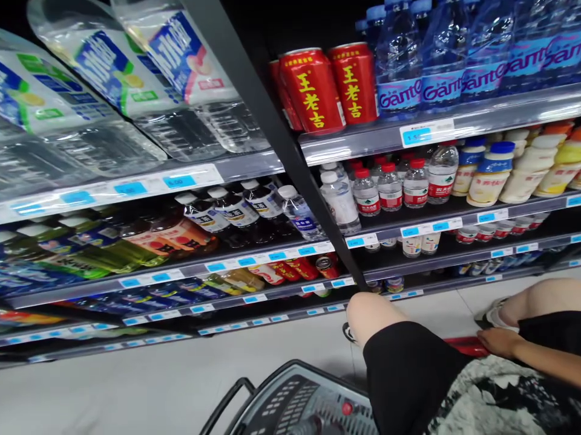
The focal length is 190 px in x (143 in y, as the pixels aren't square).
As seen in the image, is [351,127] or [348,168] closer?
[351,127]

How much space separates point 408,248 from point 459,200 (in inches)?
10.36

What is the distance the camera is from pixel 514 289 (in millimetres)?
674

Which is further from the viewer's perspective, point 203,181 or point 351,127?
point 203,181

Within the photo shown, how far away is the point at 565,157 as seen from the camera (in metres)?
0.245

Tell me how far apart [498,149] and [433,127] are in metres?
0.207

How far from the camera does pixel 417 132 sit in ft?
0.770

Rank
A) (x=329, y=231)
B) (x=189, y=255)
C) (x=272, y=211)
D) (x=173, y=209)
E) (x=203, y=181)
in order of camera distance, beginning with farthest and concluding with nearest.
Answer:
(x=189, y=255) > (x=173, y=209) > (x=272, y=211) > (x=329, y=231) > (x=203, y=181)

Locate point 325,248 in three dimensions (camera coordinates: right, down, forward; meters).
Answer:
(0.086, 0.105, 0.484)

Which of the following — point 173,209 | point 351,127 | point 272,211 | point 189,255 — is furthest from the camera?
point 189,255

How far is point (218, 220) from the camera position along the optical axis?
0.502m

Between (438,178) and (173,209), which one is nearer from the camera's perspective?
(438,178)

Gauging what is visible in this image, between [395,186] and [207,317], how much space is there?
139.4 centimetres

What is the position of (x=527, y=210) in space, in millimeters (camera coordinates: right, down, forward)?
(576, -21, 322)

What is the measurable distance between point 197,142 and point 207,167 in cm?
4.3

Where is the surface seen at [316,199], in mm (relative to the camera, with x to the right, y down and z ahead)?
(46, -42, 347)

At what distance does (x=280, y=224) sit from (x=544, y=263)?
48.64 inches

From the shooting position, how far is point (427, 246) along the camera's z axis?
544 mm

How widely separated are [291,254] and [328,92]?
441 millimetres

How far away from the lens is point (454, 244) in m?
0.613

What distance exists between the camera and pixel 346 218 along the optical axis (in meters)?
0.409

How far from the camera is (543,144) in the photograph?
0.761ft

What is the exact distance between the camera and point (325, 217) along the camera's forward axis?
1.287ft
